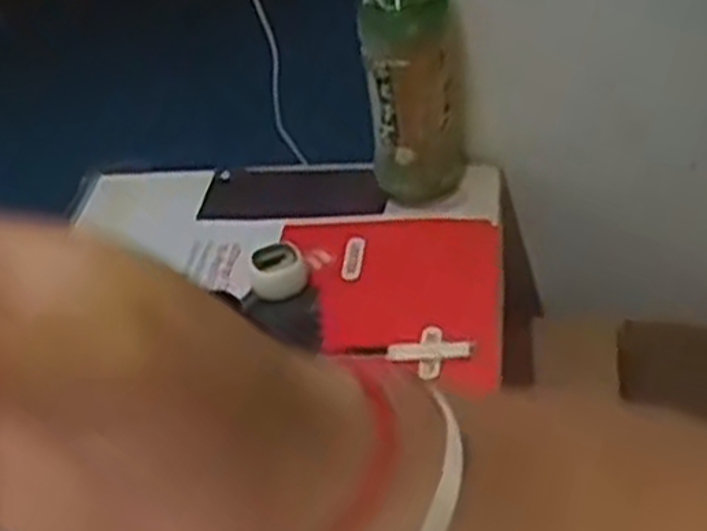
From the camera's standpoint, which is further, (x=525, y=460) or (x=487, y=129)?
(x=487, y=129)

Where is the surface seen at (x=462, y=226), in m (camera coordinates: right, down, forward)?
(0.080, -0.029, 0.778)

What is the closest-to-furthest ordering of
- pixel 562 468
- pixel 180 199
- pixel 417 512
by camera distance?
pixel 417 512 → pixel 562 468 → pixel 180 199

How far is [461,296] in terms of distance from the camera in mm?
802

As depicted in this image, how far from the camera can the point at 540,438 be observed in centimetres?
34.2

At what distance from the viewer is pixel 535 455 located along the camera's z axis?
34.3cm

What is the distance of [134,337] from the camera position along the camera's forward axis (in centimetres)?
20.1

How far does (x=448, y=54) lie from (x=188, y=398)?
56.0cm

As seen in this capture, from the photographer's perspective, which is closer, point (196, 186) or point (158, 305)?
point (158, 305)

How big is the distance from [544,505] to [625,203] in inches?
17.81

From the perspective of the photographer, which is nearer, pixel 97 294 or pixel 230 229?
pixel 97 294

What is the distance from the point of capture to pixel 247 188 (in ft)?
2.791

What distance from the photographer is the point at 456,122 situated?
769 mm

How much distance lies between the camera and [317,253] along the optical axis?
0.760 metres

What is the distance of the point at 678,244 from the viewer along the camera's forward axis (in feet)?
2.597

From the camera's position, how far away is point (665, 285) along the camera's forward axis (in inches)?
34.21

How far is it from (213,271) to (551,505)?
459 mm

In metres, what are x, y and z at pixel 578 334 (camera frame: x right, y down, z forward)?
(0.182, 0.056, 0.852)

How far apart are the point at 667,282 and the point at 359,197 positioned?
0.877 feet

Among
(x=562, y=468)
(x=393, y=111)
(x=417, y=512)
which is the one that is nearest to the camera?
(x=417, y=512)

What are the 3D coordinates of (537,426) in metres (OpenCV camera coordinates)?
(0.059, 0.052, 0.340)

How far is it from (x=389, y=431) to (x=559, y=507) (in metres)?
0.107

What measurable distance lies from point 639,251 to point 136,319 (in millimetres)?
665
